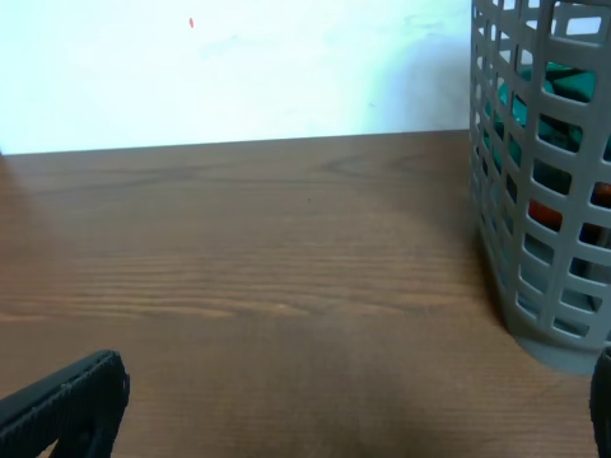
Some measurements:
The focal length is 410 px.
Question: how far between the surface at column 130, row 335 and the surface at column 581, row 45
[A] 13.5 in [B] 7.0 in
Answer: A

Question: Give me the depth of the surface at column 45, row 421.
[A] 6.5 in [B] 3.0 in
Answer: B

Question: distance from camera to the surface at column 350, row 194?
[A] 18.9 in [B] 12.1 in
Answer: A

Question: From where this photo was taken, how far away is the surface at column 326, row 391?
[A] 6.5 in [B] 10.8 in [C] 3.9 in [D] 2.3 in
Answer: B

Question: Tell me how far into the scene the surface at column 563, row 196 sits, measured from the camera.
[A] 7.4 in [B] 18.3 in [C] 11.7 in
Answer: A

Question: Depth estimate for the surface at column 581, row 45, please.
[A] 16.5 in [B] 6.0 in [C] 9.9 in [D] 3.6 in
Answer: B

Question: What's the depth to the surface at column 130, row 335?
[A] 13.2 in [B] 24.5 in
Answer: A

Question: So is the surface at column 17, row 93 further from the camera than 10 in, would you say?
[A] Yes [B] No
Answer: A

